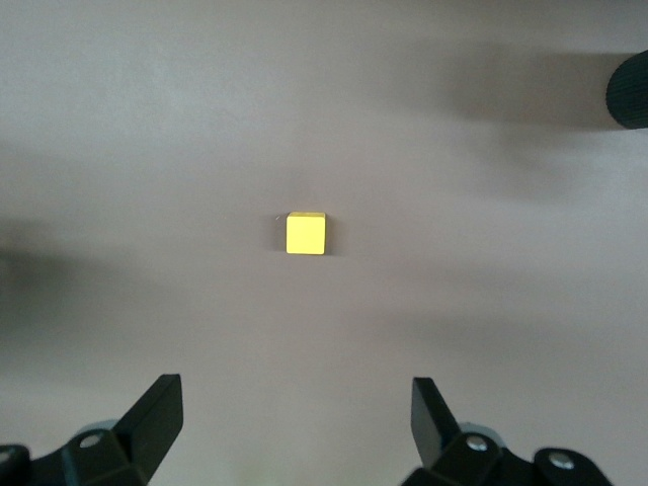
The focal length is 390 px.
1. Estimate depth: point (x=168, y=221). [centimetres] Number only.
56.6
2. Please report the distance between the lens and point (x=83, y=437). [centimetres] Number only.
11.5
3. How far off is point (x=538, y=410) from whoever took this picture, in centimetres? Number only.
61.3
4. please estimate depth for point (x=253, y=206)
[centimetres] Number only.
55.9
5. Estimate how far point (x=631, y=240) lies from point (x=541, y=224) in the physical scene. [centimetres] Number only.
13.4
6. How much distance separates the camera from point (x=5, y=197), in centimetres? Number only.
56.4
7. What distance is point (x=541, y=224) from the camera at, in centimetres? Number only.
55.5
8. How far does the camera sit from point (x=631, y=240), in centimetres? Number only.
55.7
